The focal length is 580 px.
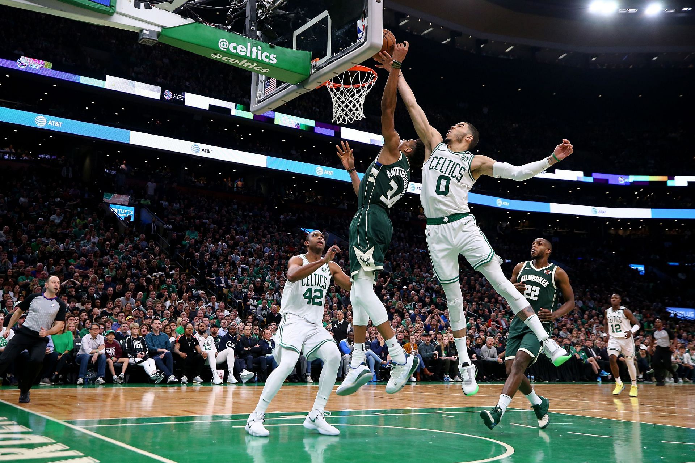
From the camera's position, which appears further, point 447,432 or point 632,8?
point 632,8

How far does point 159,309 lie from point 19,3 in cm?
987

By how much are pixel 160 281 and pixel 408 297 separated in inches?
370

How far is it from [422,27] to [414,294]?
727 inches

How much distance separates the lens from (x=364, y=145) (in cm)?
3148

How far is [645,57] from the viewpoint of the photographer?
120 ft

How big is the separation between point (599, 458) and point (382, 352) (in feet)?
37.0

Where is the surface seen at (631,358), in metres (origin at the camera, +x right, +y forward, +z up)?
(6.56, 13.38, -2.93)

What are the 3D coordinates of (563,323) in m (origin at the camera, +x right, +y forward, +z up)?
(8.30, 22.25, -3.52)

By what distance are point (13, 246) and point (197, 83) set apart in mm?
13537

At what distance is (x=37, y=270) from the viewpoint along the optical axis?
49.4ft

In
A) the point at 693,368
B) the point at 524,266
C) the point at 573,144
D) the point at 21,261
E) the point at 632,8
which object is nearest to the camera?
the point at 524,266

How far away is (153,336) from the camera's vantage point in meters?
12.5

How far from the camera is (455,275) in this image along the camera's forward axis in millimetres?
5734

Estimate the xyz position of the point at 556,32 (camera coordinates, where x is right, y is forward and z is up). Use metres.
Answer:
(12.44, 34.50, 11.84)

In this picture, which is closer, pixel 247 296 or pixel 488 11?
pixel 247 296

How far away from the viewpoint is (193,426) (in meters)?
5.83

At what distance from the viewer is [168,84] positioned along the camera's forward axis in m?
25.8

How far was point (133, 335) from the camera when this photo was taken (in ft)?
40.2

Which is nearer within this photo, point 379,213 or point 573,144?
point 379,213

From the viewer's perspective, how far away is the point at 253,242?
23.5 metres

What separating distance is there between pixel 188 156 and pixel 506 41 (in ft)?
66.1

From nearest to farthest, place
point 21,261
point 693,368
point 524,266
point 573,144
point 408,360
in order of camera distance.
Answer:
point 408,360 < point 524,266 < point 21,261 < point 693,368 < point 573,144
